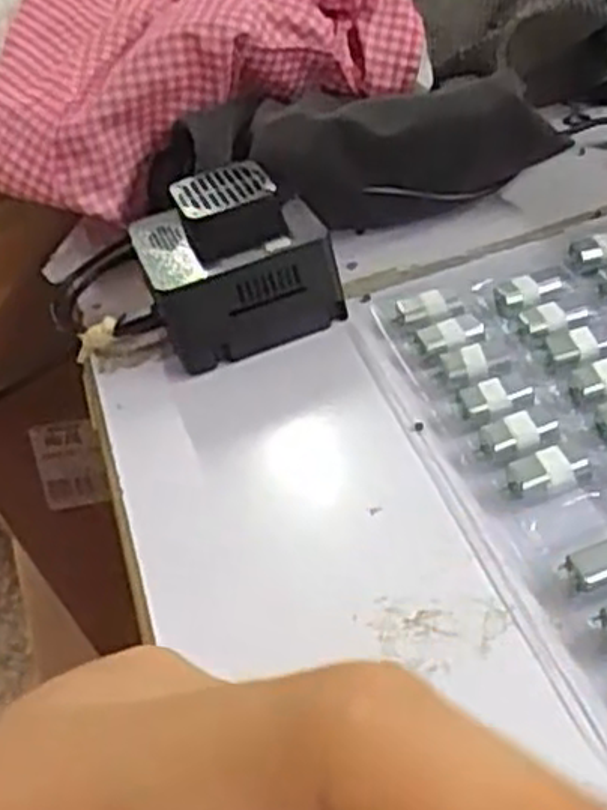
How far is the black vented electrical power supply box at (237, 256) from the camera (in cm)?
43.8
